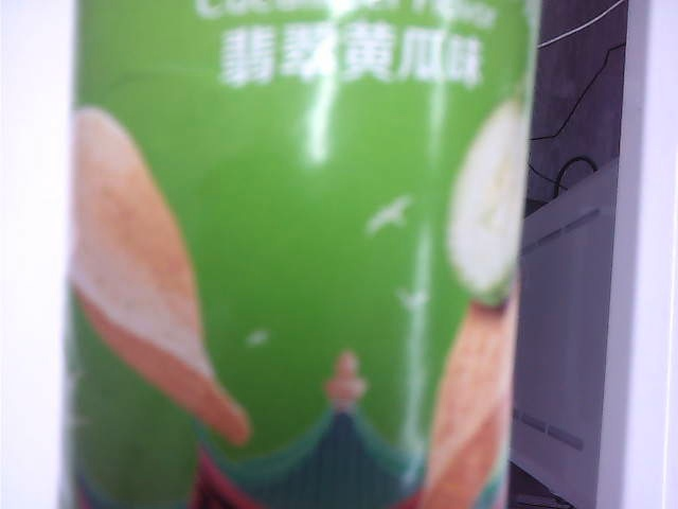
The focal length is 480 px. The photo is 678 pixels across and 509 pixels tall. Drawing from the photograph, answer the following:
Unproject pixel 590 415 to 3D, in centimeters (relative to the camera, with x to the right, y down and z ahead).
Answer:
(22.4, 14.7, 44.7)

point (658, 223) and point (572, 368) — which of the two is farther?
point (572, 368)

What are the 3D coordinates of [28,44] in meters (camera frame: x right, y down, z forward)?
(-0.204, -0.135, 0.306)

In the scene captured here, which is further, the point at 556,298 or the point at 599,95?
the point at 599,95

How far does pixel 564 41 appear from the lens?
101.0cm

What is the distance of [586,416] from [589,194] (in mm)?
222

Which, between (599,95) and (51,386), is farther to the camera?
(599,95)

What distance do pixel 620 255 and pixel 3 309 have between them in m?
0.357

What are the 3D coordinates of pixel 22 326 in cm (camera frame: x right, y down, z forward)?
(-18.8, 4.1, 28.0)

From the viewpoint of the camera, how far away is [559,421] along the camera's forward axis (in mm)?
493

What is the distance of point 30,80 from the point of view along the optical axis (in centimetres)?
30.3

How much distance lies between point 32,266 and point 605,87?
3.443ft

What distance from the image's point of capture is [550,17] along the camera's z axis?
1.021 metres

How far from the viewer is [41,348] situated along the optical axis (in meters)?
0.279

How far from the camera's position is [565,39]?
1.010m

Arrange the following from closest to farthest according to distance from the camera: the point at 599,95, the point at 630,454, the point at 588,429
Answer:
the point at 630,454, the point at 588,429, the point at 599,95

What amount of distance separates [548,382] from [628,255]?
0.301m

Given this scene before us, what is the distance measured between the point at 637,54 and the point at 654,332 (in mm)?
154

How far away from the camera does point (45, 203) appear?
0.960ft

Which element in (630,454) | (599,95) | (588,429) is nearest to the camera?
(630,454)

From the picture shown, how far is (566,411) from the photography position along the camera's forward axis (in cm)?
48.5

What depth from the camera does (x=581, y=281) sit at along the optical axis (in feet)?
1.624

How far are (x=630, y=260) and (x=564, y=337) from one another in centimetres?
27.2
